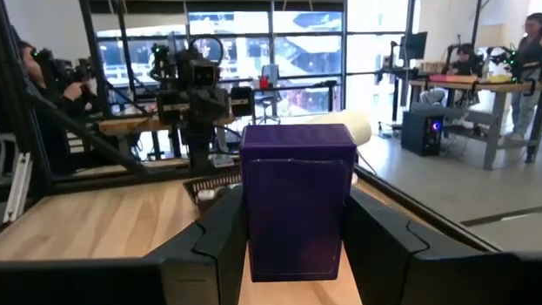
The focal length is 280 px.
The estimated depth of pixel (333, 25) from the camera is 431 centimetres.
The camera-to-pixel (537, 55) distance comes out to 250 centimetres.
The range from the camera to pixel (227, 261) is 7 centimetres.
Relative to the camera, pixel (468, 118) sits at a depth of 292 centimetres.
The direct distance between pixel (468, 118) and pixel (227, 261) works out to 354 centimetres.
